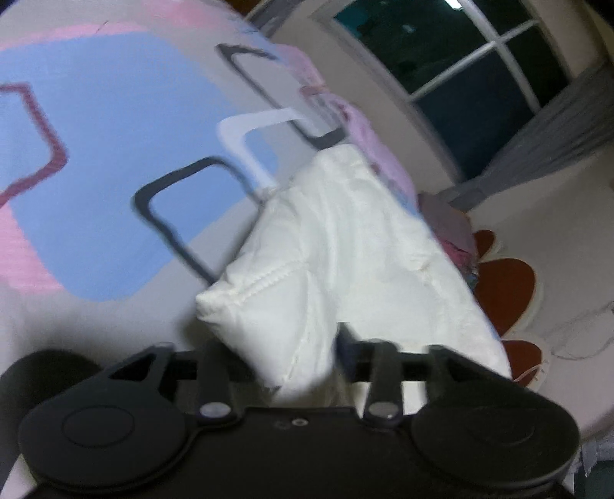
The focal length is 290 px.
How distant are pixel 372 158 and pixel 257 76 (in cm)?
34.4

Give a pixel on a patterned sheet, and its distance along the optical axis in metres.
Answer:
(96, 153), 0.136 metres

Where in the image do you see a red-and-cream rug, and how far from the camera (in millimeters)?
(506, 284), 1436 millimeters

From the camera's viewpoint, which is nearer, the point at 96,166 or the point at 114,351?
the point at 114,351

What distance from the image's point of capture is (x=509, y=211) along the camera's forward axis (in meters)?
1.81

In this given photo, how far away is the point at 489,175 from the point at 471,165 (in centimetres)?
16.4

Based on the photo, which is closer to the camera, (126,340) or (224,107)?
(126,340)

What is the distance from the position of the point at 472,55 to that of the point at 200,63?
201.0 centimetres

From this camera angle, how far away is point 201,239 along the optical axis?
17.4 cm

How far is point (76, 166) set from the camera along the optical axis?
12.2cm

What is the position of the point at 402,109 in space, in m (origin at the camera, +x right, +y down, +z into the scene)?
(0.689, -1.025, 1.670)

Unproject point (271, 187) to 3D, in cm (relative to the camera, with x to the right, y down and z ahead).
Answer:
(-2.8, -6.8, 26.0)

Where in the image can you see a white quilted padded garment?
(345, 250)

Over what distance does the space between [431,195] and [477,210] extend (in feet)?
1.67

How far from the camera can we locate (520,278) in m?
1.36

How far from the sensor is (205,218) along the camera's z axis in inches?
7.22

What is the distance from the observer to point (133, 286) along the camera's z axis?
12.7cm

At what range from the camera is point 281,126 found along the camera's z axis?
348 millimetres

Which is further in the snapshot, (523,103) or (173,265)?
(523,103)

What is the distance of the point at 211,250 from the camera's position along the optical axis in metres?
0.18
